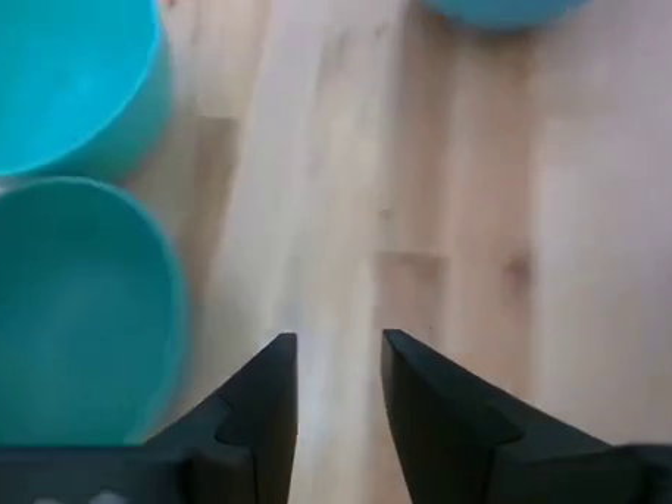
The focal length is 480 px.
the teal bowl at column 41, row 96 lateral displacement from the fingertips (cm; count right as positive) ... -18.0
lens-to-teal bowl at column 41, row 96 distance (cm) ... 31.9
